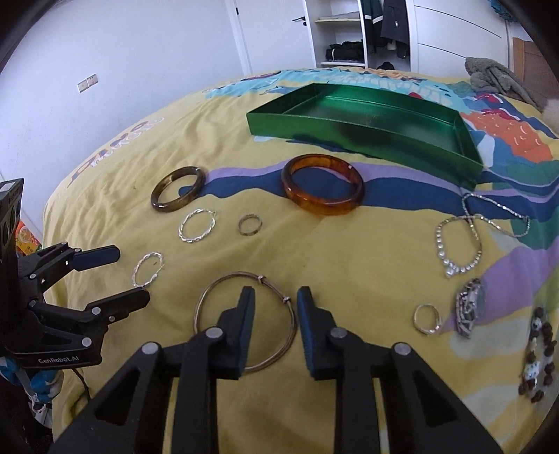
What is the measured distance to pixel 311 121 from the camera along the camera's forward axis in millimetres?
220

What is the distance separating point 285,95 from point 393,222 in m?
0.29

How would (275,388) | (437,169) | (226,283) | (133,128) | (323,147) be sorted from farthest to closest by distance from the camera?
(133,128) > (323,147) > (437,169) > (226,283) > (275,388)

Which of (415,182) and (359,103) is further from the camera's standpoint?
(359,103)

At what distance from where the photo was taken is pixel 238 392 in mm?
93

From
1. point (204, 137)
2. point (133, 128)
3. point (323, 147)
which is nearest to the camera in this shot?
point (323, 147)

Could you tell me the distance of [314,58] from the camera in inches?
45.90

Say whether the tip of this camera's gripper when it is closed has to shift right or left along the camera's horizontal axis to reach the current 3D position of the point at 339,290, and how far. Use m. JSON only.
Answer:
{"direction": "right", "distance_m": 0.037}

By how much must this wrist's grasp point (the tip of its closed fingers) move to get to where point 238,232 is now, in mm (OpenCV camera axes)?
(-32, -39, 42)

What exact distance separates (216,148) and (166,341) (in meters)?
0.26

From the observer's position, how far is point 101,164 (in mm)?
413

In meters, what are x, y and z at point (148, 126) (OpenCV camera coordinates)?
(-0.414, -0.349, 0.536)

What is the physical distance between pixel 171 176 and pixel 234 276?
0.19m

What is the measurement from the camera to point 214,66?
5.581 ft

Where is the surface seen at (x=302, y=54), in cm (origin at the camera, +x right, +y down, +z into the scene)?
(26.4, -182.2, 158.3)

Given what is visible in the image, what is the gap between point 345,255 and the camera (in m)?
0.14

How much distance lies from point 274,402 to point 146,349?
7.0cm

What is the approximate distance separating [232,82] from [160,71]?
1.20m

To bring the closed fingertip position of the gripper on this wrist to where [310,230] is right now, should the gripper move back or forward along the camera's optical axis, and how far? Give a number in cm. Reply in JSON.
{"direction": "forward", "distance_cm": 3.0}

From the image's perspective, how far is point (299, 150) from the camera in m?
0.23

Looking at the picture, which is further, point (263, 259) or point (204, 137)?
point (204, 137)

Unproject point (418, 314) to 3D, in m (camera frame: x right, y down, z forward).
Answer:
(0.084, 0.047, 0.101)

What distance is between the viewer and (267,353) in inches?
4.28

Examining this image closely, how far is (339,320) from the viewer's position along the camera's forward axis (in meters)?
0.11

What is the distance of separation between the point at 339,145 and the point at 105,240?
12.19 inches

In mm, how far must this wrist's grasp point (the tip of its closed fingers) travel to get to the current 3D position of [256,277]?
20

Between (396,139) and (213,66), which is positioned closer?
(396,139)
